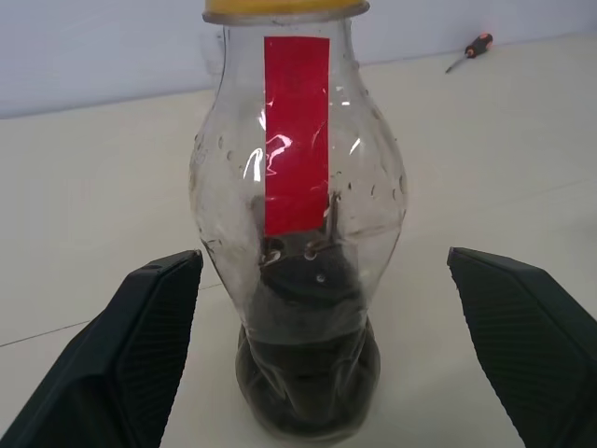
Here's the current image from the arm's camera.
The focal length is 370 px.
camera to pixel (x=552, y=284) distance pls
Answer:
It's 7.2 cm away.
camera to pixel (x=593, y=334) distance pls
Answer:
It's 6.1 cm away.
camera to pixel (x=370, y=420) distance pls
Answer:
It's 14.6 cm away.
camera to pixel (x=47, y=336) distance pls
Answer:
It's 18.6 cm away.
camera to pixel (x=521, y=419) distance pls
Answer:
It's 7.2 cm away.
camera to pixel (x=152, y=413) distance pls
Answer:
It's 6.8 cm away.
